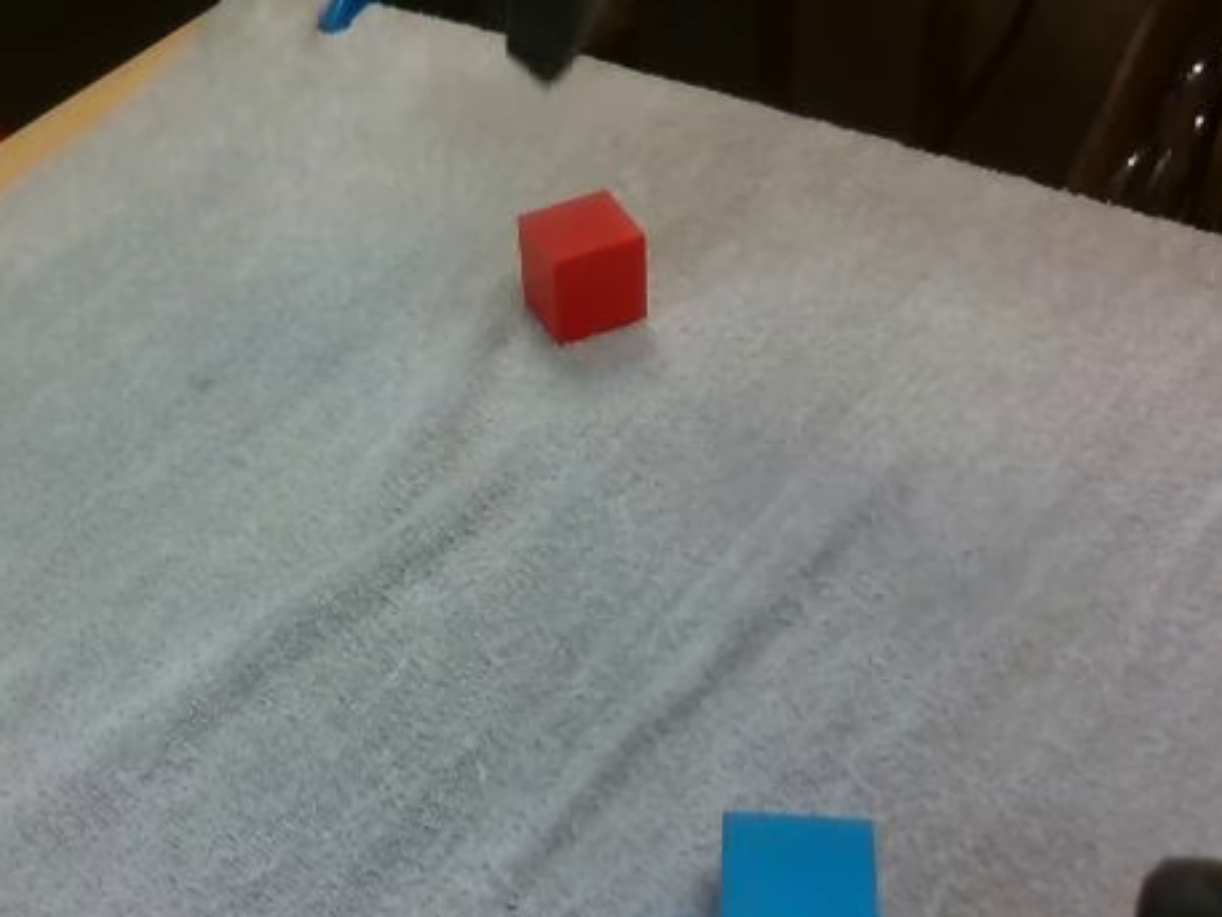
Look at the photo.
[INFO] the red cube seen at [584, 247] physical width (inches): 2
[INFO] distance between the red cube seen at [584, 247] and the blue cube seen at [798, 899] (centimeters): 30
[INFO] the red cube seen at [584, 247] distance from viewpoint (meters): 0.63
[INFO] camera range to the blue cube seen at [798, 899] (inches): 17
